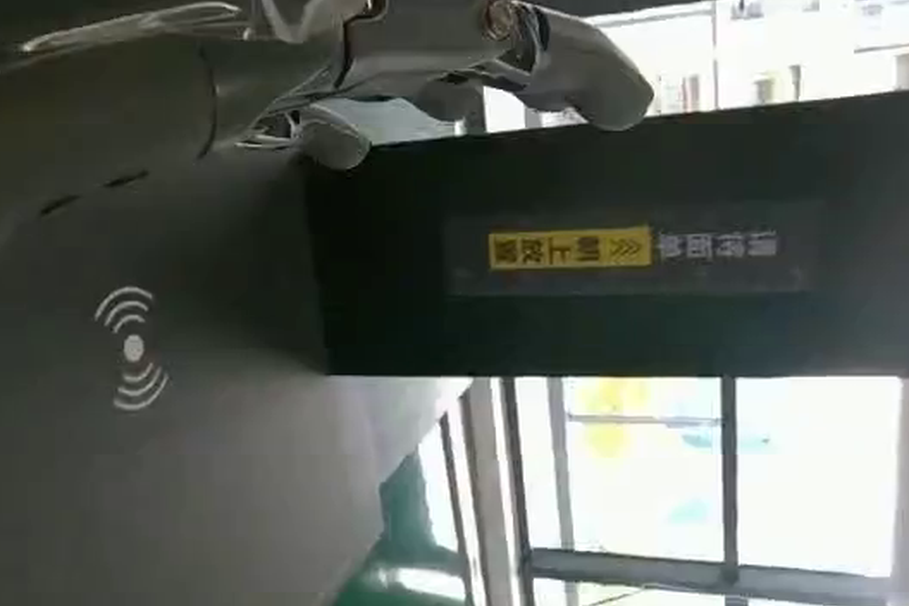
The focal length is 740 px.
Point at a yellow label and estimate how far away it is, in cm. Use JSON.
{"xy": [568, 247], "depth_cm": 38.1}
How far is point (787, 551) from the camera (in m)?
2.246
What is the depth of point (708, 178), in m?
0.351
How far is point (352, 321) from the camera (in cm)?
43.1
